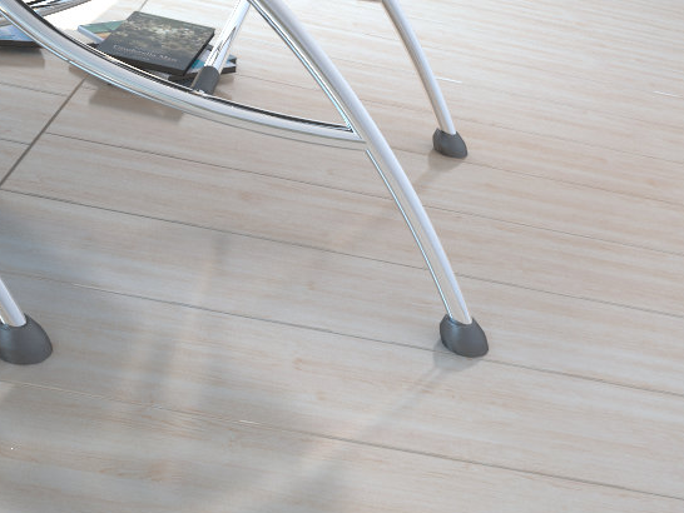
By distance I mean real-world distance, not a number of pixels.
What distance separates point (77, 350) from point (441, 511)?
53 cm

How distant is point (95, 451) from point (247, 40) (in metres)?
1.60

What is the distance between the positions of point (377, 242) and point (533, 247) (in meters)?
0.30

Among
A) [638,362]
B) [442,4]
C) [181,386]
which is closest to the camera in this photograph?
[181,386]

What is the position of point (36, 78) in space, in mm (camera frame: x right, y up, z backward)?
(-612, 358, -2273)

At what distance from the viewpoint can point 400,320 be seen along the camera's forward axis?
66.7 inches

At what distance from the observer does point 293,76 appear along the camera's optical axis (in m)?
2.56

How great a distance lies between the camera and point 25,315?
57.4 inches

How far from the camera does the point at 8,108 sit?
2119 mm

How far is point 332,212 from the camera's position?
1.98m

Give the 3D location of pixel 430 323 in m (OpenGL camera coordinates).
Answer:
(0.14, -0.10, -1.70)

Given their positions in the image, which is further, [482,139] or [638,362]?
[482,139]

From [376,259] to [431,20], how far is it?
151 centimetres

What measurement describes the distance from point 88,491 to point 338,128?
580mm

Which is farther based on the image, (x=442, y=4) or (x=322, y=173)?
(x=442, y=4)

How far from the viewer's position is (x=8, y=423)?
4.36 ft

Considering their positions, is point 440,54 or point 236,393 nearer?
point 236,393

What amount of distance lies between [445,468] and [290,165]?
882 millimetres

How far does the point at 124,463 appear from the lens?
4.27 feet

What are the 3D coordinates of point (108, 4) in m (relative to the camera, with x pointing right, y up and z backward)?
(-0.57, 0.62, -2.77)

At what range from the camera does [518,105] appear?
268 cm

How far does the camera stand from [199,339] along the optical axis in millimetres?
1554

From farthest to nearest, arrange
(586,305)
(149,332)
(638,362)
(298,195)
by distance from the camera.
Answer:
1. (298,195)
2. (586,305)
3. (638,362)
4. (149,332)
